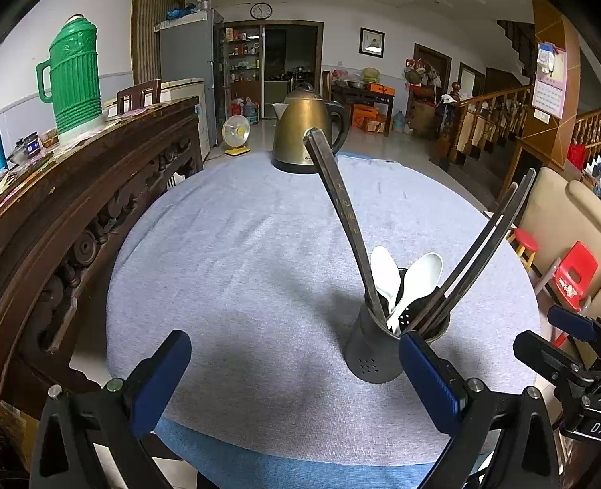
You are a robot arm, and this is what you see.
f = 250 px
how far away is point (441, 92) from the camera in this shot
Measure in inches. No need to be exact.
Close to 145 inches.

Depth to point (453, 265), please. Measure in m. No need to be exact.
Its depth is about 0.37 metres.

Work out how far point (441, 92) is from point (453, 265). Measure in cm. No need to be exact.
About 530 centimetres.

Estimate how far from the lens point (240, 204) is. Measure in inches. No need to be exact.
Somewhere near 19 inches.

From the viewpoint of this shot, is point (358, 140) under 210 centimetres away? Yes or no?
No

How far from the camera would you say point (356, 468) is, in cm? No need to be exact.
15 centimetres from the camera.

